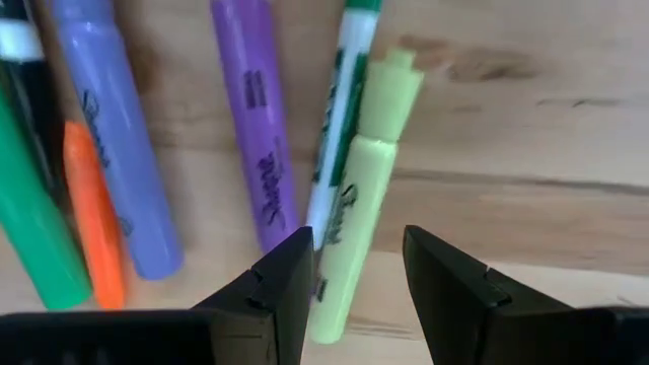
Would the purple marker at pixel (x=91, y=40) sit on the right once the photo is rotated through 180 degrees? yes
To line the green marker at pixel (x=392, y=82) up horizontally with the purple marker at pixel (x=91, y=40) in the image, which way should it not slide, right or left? right
